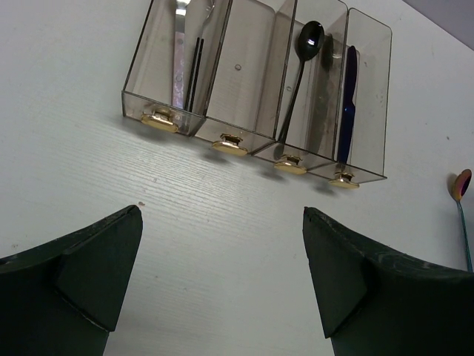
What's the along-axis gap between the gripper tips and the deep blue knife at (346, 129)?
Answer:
24.9cm
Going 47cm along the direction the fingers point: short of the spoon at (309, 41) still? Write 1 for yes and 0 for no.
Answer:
0
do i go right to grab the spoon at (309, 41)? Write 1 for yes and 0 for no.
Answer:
1
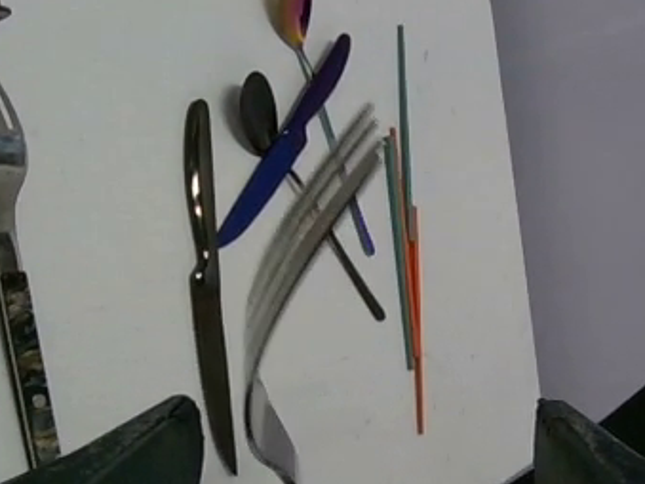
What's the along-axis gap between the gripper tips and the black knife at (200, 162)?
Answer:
26.2cm
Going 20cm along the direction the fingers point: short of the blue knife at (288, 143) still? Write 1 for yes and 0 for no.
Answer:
1
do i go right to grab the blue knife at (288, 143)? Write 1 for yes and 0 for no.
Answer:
0
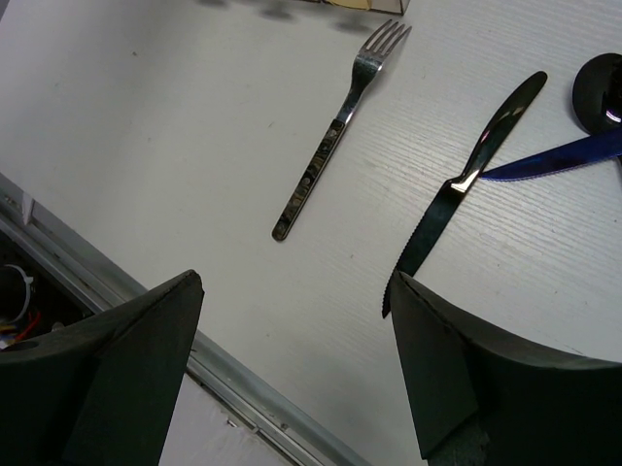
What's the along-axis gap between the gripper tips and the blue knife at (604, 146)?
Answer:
13.3cm
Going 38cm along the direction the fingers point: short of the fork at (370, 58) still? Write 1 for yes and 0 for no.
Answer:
0
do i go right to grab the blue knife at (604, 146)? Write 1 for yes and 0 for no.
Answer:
1
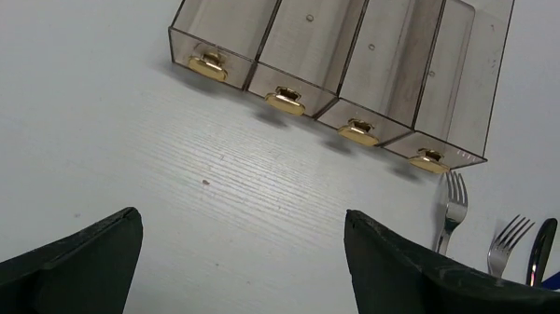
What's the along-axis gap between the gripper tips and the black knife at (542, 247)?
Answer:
12.0cm
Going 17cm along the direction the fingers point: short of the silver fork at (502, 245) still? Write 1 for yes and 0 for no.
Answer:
0
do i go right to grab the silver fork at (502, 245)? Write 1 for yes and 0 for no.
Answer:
1
